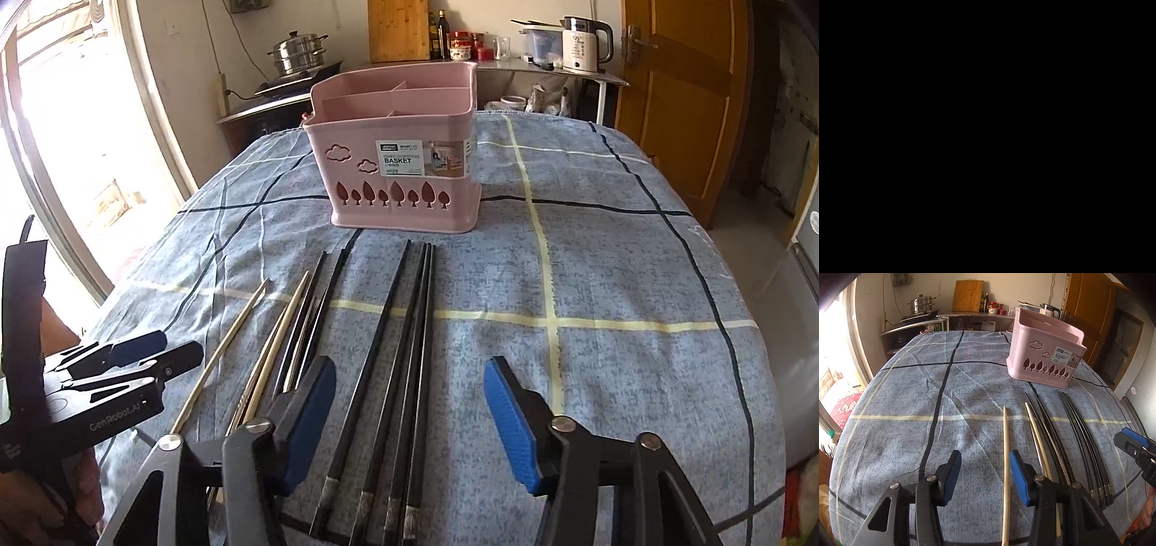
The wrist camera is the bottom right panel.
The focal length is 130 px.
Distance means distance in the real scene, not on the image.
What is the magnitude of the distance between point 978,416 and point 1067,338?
0.252 m

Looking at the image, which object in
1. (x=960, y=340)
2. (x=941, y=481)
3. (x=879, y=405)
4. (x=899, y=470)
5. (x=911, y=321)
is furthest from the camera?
(x=911, y=321)

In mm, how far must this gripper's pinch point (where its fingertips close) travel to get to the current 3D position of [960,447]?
34

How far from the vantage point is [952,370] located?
240mm

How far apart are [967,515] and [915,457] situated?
87 millimetres

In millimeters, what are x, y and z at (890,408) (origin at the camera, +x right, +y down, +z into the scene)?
(-159, -20, 172)

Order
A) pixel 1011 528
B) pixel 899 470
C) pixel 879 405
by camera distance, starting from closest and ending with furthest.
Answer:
pixel 1011 528
pixel 899 470
pixel 879 405

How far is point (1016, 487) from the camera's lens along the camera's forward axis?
0.122 metres

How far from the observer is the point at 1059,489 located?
0.213ft

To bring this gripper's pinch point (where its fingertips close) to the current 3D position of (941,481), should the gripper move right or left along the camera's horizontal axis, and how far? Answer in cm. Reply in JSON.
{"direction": "left", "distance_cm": 2.8}

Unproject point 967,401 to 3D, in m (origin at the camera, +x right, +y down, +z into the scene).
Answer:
(-0.027, -0.029, 0.191)

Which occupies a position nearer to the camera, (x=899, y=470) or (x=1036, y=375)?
(x=899, y=470)

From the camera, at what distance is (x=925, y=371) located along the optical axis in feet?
0.772

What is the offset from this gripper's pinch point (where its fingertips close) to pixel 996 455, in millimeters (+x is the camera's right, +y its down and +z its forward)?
(13, 6, 13)

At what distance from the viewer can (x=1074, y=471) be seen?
13.5cm

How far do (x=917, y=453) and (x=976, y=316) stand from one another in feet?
4.997

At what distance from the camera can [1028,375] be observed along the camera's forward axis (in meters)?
0.241

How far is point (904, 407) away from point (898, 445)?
66 millimetres

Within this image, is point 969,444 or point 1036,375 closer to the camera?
point 969,444

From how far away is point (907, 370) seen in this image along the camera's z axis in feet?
0.787

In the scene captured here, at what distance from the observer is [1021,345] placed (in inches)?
7.65

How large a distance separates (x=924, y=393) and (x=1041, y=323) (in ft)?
0.834

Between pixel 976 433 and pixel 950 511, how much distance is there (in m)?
0.098

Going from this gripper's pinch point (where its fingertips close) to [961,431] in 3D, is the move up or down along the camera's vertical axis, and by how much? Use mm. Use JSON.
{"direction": "up", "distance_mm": 21}

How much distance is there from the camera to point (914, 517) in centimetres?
8.7

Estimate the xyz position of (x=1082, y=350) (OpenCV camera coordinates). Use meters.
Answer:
(0.186, -0.136, 0.171)

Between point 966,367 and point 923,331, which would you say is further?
point 923,331
